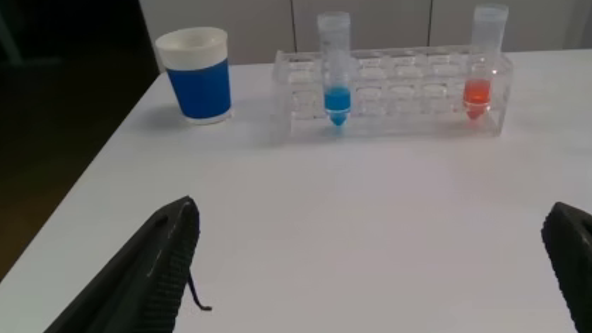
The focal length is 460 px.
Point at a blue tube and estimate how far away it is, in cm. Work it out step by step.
Pixel: (336, 75)
Endpoints: (333, 12), (338, 125)
Size in the image = √((338 - 333)² + (125 - 12)²) = 113 px
Real size ≈ 11.0 cm
Depth = focal length × real size / size in the image = 460 × 11.0 / 113 = 44.8 cm
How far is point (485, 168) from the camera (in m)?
0.439
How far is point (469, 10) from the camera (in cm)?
122.4
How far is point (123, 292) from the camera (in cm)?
8.3
